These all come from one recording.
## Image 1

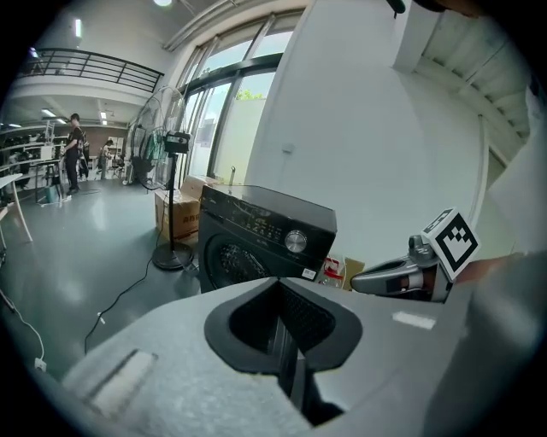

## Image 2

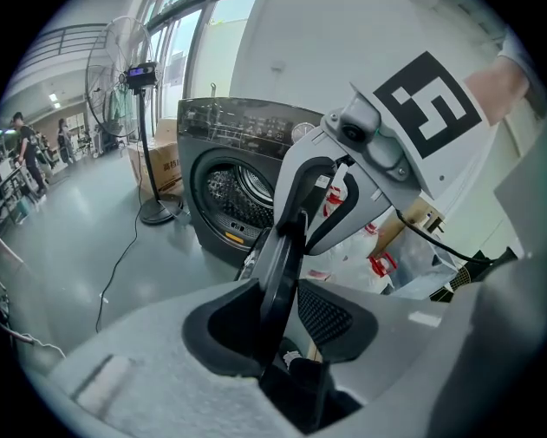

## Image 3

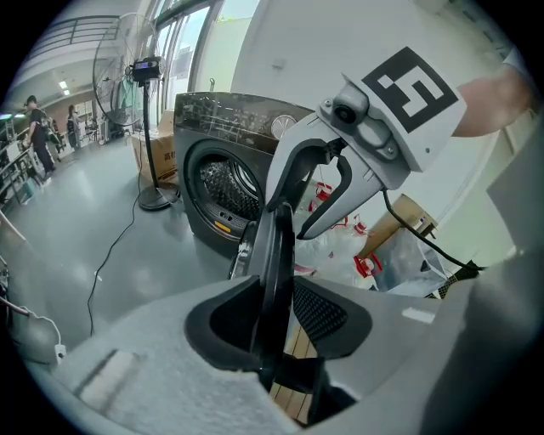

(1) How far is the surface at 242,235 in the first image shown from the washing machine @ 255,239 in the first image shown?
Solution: 6.0 cm
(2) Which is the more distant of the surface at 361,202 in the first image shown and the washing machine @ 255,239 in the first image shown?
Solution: the surface at 361,202 in the first image shown
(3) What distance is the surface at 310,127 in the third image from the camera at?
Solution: 11.2 cm
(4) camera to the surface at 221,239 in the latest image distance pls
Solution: 67.4 cm
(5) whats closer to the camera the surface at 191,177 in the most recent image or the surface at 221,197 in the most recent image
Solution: the surface at 191,177 in the most recent image
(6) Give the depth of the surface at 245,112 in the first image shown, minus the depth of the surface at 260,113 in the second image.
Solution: 124.9 cm
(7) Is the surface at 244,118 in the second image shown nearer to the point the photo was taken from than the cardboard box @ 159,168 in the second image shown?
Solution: yes
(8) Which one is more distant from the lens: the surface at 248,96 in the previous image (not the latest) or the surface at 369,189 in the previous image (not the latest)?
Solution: the surface at 248,96 in the previous image (not the latest)
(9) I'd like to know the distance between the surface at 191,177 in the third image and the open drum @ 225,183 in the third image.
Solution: 16.5 cm
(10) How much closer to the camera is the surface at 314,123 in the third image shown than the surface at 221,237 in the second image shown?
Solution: 55.0 cm
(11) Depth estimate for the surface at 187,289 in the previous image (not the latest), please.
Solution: 64.8 cm
